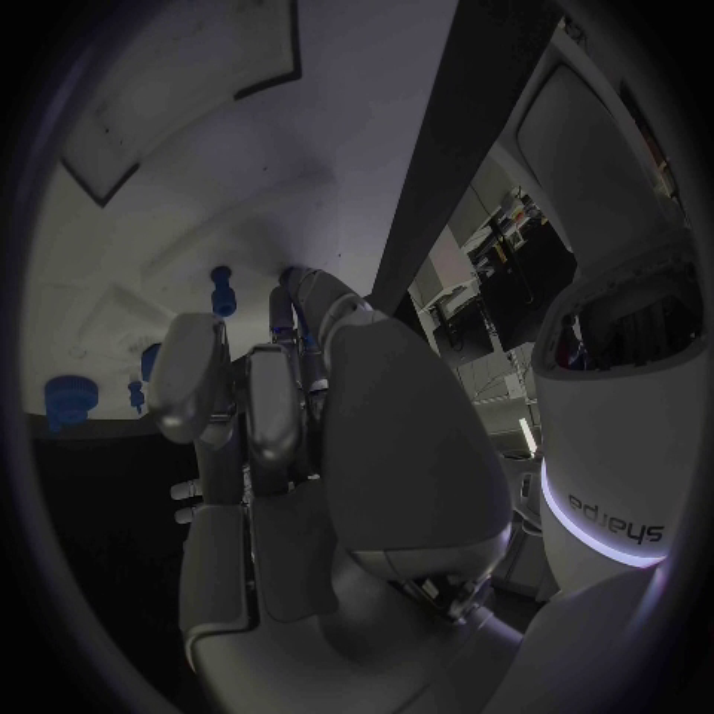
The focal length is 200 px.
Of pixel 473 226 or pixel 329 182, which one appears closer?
pixel 329 182

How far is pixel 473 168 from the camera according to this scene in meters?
0.117

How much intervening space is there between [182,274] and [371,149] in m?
0.111

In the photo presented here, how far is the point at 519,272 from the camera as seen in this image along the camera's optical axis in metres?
0.673

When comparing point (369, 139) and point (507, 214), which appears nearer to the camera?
point (369, 139)

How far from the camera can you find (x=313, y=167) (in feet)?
0.253

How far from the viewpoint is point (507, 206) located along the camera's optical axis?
545mm

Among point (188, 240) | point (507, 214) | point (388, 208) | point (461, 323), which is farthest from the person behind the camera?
point (461, 323)

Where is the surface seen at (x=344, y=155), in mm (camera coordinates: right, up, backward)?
(-4, 78, -78)

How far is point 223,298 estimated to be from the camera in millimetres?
90

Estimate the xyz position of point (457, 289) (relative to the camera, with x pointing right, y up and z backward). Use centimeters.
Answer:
(82.2, 42.1, -140.5)

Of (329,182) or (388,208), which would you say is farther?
(388,208)

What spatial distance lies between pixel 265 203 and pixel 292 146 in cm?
2.4

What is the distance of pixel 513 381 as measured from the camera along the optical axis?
2.343 metres

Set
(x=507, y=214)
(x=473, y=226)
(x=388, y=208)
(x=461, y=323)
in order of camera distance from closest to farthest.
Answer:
(x=388, y=208), (x=507, y=214), (x=473, y=226), (x=461, y=323)

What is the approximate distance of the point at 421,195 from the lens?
0.129m

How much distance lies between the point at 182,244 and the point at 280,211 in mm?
51

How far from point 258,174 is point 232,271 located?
5.0 centimetres

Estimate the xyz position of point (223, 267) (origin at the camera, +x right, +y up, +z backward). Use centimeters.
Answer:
(-7.1, 4.0, -9.3)

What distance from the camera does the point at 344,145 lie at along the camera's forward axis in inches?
2.89

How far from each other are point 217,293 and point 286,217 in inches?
1.88

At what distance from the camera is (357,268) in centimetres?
18.1

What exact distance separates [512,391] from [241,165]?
3401 mm
